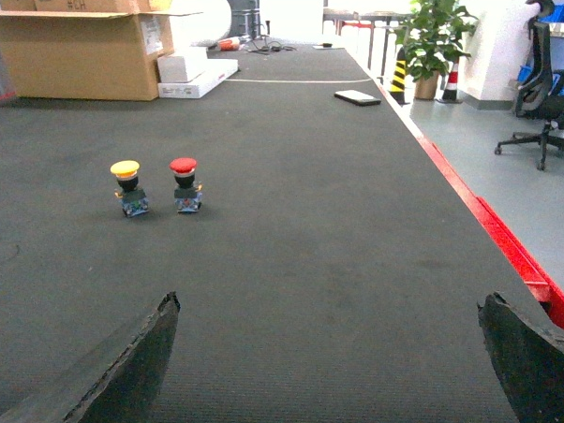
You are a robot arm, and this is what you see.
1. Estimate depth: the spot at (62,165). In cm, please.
76.5 cm, roughly.
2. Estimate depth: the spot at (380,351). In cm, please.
35.5 cm, roughly.
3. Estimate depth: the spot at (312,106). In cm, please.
115.2 cm, roughly.
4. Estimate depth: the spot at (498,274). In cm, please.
45.0 cm, roughly.
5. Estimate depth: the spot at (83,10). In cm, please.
112.0 cm, roughly.
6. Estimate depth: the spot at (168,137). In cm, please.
91.0 cm, roughly.
